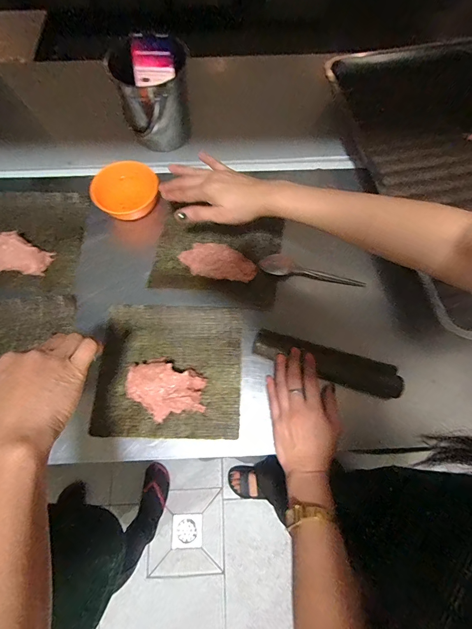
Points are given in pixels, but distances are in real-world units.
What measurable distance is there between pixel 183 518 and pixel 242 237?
3.346ft

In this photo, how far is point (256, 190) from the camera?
1.284ft

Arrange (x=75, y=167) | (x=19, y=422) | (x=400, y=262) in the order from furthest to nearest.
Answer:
(x=75, y=167) → (x=400, y=262) → (x=19, y=422)

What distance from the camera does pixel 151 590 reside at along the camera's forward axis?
3.320ft

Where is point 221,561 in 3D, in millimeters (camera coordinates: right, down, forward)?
(-47, 823, 1054)

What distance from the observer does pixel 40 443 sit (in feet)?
0.821

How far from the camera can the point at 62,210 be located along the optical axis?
1.770 feet

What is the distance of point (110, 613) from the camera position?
3.219 feet

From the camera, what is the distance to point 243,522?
1.086 m

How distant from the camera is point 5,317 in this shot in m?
0.482

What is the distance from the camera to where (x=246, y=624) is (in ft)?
3.268

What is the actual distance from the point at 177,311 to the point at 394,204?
31.6cm

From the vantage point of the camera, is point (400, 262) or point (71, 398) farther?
point (400, 262)

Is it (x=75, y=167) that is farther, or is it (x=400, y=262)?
(x=75, y=167)

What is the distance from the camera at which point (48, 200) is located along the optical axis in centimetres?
54.4

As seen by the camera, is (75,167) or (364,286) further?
(75,167)

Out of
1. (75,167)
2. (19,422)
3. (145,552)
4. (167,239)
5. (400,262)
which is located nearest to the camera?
(19,422)

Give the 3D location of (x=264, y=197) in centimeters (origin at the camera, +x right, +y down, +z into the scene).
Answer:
(3.6, -14.4, 38.9)

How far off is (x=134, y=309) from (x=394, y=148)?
1.719 feet

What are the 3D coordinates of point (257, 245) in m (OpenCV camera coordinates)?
(0.036, -0.117, 0.532)

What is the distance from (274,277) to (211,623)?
3.760 feet

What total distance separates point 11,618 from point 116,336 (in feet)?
1.071

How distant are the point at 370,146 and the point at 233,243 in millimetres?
297
